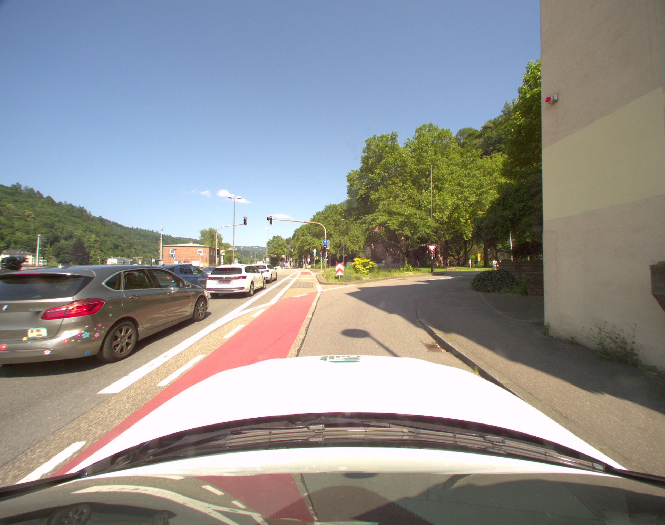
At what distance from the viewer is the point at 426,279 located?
17690mm

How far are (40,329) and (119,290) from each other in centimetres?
94

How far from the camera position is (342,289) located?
13412 millimetres

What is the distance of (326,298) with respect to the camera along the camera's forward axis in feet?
34.0

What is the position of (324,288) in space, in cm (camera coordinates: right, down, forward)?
(-74, 153, 1406)

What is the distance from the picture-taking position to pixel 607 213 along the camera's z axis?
3.56 m

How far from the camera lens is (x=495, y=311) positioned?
6.66 metres

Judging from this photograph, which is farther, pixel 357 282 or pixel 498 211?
pixel 357 282

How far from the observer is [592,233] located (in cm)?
375

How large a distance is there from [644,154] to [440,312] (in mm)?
4702

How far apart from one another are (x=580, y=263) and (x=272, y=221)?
24.7 m

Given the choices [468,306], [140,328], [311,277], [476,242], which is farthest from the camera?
[311,277]

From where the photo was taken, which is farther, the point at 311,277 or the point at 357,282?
the point at 311,277

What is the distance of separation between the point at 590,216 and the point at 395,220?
56.2 feet

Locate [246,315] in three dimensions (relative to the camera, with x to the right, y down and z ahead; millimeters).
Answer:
(-2695, 1603, 7416)

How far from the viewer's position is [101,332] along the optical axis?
3641 mm

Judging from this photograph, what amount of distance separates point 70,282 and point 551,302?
765 cm

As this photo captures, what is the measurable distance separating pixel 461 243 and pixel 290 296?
6969cm

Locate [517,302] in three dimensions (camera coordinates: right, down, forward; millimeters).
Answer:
(5566, 1260, 7690)

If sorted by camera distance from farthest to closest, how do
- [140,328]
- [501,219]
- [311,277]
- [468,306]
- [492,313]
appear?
[311,277] > [501,219] > [468,306] > [492,313] > [140,328]

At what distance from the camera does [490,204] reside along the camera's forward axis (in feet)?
45.0

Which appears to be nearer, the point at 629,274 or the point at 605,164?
the point at 629,274

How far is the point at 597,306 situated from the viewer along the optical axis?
3.68 meters
